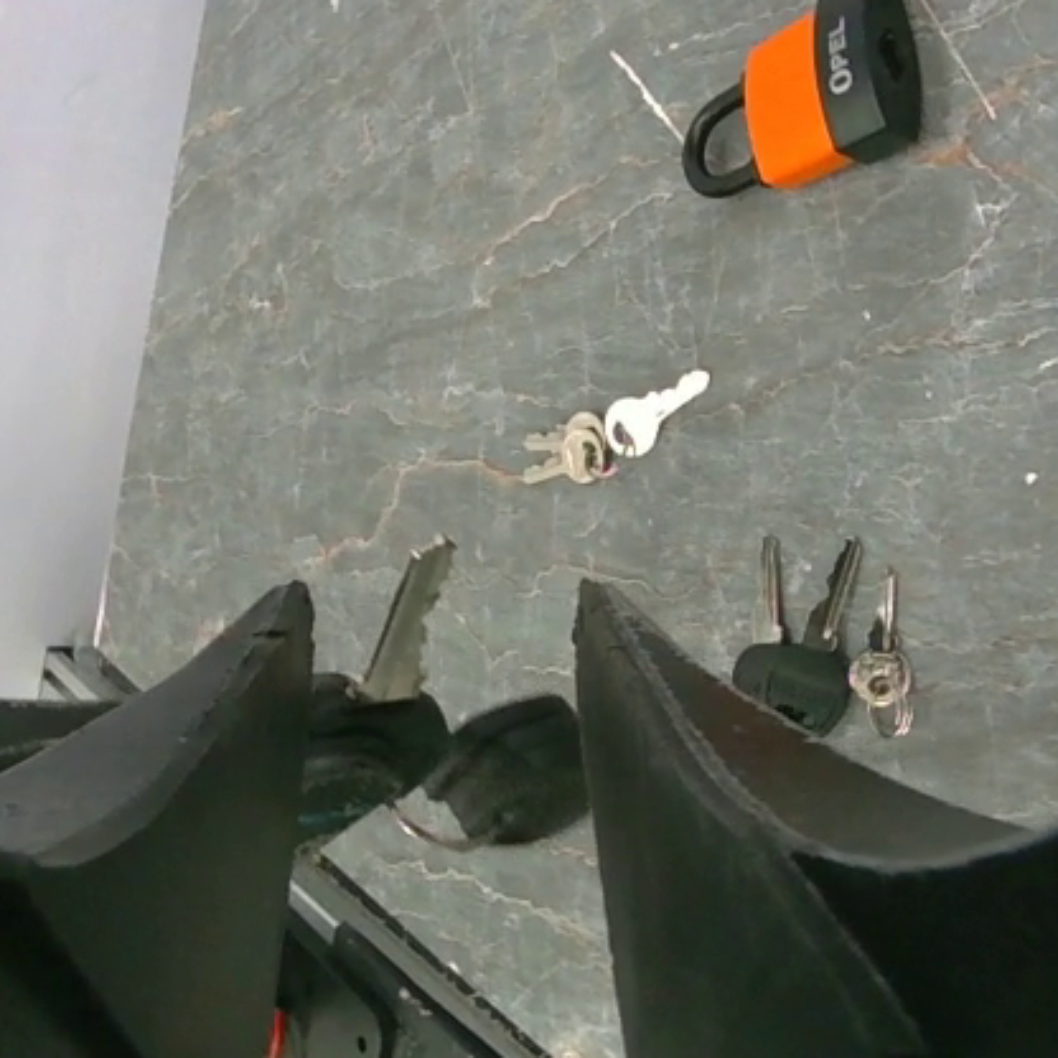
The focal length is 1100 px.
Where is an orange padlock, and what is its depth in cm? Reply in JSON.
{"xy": [827, 95], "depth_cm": 28.7}
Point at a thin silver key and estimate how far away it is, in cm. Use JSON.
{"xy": [392, 680], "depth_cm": 16.6}
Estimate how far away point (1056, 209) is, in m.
0.262
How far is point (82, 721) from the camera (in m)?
0.152
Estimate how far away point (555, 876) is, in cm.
36.7
